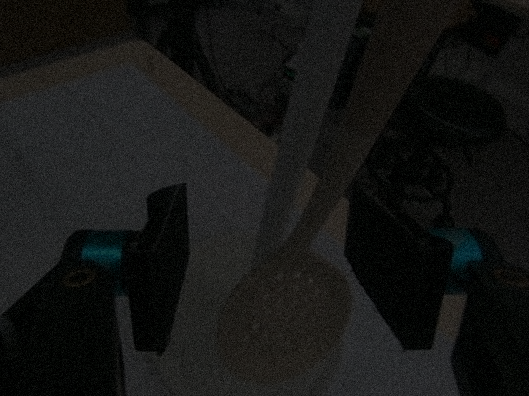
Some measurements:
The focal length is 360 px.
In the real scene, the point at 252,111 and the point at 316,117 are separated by 5 ft, point to point.
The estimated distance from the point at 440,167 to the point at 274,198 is 5 ft.
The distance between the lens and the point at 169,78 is 2 ft.
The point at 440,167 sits 5 ft from the camera.
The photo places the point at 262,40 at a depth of 7 ft.
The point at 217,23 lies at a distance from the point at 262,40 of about 1 ft.
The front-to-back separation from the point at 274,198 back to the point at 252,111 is 4 ft.
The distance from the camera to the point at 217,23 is 7 ft.
